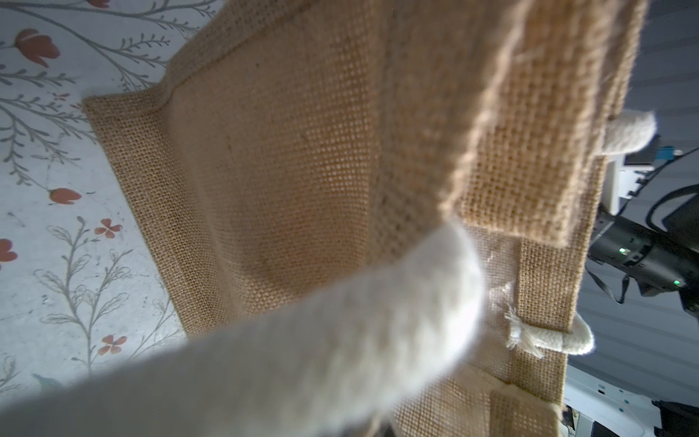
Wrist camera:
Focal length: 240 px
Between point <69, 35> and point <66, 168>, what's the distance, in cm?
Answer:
Approximately 7.0 centimeters.
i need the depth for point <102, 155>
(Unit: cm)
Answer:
The camera is 15.4 centimeters from point <102, 155>.
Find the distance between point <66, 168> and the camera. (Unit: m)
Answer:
I'd say 0.145 meters.
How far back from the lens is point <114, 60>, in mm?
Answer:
Roughly 153 millimeters from the viewpoint.
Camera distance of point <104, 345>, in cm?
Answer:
It's 16.7 centimeters away.
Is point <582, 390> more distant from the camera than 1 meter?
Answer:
No.
